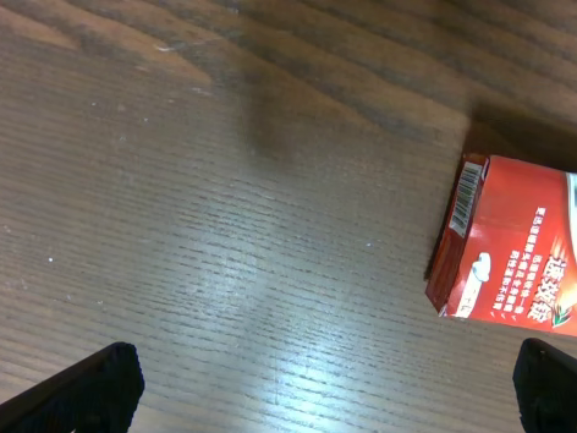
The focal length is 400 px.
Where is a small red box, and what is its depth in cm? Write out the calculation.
Pixel: (555, 239)
Edge pixels: (536, 330), (569, 174)
Size in the image = √((569 − 536)² + (330 − 174)²) = 159 px
True size ≈ 6.7 cm
Distance = focal length × true size / size in the image = 400 × 6.7 / 159 = 16.9 cm
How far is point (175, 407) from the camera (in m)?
0.220
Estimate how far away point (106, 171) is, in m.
0.186
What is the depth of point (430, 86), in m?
0.178
